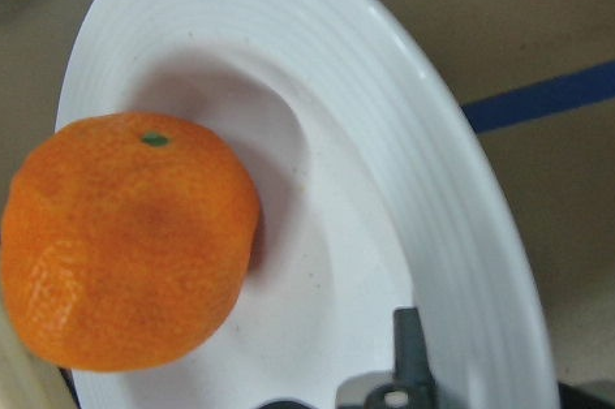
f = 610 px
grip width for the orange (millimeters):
66
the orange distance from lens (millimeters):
160
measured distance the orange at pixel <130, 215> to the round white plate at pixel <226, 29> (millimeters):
56
